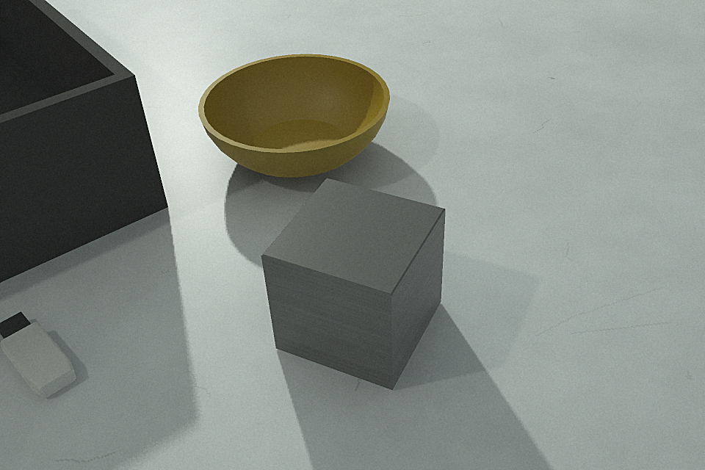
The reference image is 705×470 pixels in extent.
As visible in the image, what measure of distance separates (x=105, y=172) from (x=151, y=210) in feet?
0.12

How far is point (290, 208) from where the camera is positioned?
1.252ft

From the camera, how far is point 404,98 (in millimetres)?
460

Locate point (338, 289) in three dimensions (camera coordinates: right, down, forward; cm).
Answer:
(-0.5, 1.9, 27.0)

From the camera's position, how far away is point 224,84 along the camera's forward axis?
420mm

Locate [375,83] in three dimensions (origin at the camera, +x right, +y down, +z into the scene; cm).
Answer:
(1.3, -8.3, 41.4)

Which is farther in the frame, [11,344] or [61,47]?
[61,47]

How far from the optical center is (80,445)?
27.9 centimetres

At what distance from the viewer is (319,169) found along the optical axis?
0.38 meters

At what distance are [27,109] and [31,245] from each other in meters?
0.07

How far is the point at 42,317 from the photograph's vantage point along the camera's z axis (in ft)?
1.08

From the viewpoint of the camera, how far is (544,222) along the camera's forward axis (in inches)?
14.38

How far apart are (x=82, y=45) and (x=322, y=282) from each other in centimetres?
18.5

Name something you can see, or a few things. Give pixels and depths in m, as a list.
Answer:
- bowl (294,113): 0.440 m

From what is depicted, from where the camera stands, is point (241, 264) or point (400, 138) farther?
point (400, 138)

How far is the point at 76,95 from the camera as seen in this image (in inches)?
12.87

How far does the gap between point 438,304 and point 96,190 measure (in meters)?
0.17
